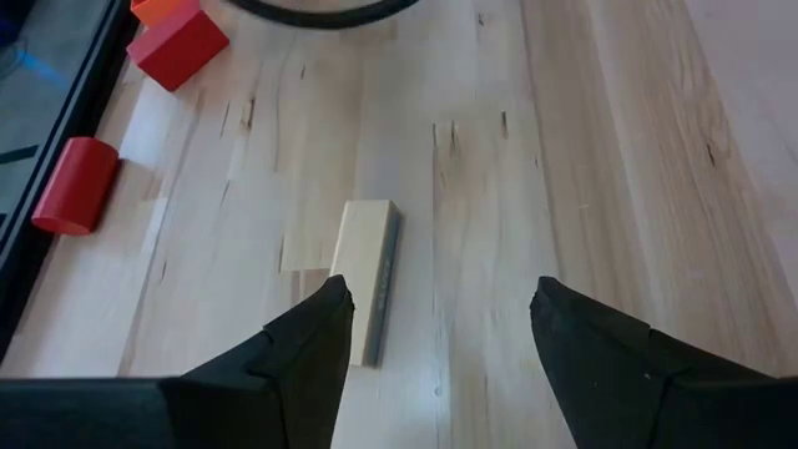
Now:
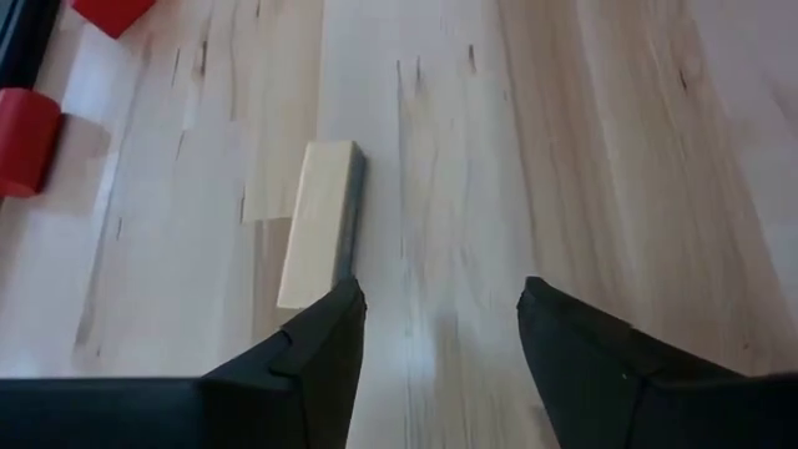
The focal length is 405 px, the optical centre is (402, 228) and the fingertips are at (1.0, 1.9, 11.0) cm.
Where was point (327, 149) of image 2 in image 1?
[365, 207]
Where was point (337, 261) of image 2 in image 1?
[372, 315]
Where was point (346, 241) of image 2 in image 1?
[380, 296]
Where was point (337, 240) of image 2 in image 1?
[372, 295]
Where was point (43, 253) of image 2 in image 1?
[91, 290]
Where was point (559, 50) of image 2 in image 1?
[588, 120]
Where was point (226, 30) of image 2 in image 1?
[272, 89]
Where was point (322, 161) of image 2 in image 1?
[360, 218]
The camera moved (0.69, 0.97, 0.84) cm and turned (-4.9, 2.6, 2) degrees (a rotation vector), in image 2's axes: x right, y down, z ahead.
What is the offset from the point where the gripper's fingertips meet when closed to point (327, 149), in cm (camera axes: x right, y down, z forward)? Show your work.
Match in image 1: (365, 207)
Lens distortion: small
With the camera's turn undone = (365, 207) rotated by (4.9, -2.6, -2) degrees = (345, 173)
Disparity in y = 173 - 149 = 24 px
Pixels from centre = 173 - 228 = -55 px
Depth = (focal length × move down - pixels from centre × move ahead) / disparity = (405 × 0.97 - (-55) × 0.84) / 24 = (392.85 - (-46.2)) / 24 = 439.05 / 24 = 18.3 cm
Right of the camera = (x - centre x) × depth / focal length = (327 - 402) × 18.3 / 405 = -3.4 cm
Down from the camera = (y - centre y) × depth / focal length = (149 - 228) × 18.3 / 405 = -3.6 cm
From the fingertips = (right, down, depth) - fingertips = (-3.4, -3.6, 18.3) - (1.0, 1.9, 11.0) = (-4.4, -5.5, 7.3) cm
Would the fingertips close on that exact spot? no
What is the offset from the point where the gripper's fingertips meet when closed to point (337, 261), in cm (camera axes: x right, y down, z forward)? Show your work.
Match in image 1: (372, 315)
Lens distortion: small
With the camera's turn undone = (372, 315) rotated by (4.9, -2.6, -2) degrees = (356, 281)
Disparity in y = 281 - 261 = 20 px
Pixels from centre = 281 - 228 = 53 px
Depth = (focal length × move down - pixels from centre × move ahead) / disparity = (405 × 0.97 - 53 × 0.84) / 20 = (392.85 - 44.52) / 20 = 348.33 / 20 = 17.4 cm
Right of the camera = (x - centre x) × depth / focal length = (337 - 402) × 17.4 / 405 = -2.8 cm
Down from the camera = (y - centre y) × depth / focal length = (261 - 228) × 17.4 / 405 = 1.4 cm
From the fingertips = (right, down, depth) - fingertips = (-2.8, 1.4, 17.4) - (1.0, 1.9, 11.0) = (-3.8, -0.5, 6.4) cm
Would the fingertips close on that exact spot? no
